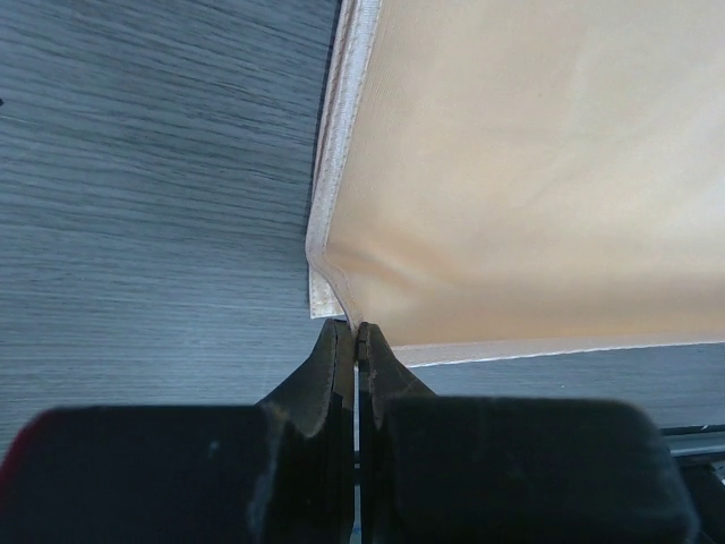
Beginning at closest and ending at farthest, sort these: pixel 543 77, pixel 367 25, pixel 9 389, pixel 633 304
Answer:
1. pixel 367 25
2. pixel 543 77
3. pixel 9 389
4. pixel 633 304

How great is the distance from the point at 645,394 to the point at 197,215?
340 millimetres

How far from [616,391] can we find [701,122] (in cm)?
20.2

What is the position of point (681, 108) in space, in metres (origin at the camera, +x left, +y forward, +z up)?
(-0.119, 0.164, 0.062)

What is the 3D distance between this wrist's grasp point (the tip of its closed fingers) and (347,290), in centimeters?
1.7

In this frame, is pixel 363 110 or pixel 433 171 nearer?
pixel 363 110

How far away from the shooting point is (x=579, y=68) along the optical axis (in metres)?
0.143

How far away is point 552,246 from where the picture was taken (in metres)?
0.193

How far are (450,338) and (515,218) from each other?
0.216 ft

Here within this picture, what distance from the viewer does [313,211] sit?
0.482 feet

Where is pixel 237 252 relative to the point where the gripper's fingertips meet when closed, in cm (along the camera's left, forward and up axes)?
(4.0, 0.2, 2.6)

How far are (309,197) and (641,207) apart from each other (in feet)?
0.481

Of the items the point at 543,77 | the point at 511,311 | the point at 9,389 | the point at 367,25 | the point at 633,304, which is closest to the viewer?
the point at 367,25

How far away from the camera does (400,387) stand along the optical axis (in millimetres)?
88

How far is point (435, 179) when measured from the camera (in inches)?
6.03

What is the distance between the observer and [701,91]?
16.2 centimetres

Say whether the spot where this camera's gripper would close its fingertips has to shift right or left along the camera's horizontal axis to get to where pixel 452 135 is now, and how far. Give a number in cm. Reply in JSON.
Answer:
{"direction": "right", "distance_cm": 3.2}

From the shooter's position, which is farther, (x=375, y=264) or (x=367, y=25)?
(x=375, y=264)

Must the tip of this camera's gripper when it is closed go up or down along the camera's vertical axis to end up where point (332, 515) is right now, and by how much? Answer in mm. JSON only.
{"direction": "down", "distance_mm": 19}

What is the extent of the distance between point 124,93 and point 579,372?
0.905 feet

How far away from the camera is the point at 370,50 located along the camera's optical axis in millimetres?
121

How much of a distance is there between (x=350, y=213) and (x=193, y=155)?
0.052 m

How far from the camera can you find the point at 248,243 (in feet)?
0.495

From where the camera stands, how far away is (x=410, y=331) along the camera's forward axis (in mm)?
198

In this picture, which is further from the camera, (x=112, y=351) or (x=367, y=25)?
(x=112, y=351)

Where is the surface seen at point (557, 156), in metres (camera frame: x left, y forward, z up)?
(-0.071, 0.161, 0.043)

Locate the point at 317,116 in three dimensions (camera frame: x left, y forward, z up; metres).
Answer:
(0.013, 0.130, 0.046)
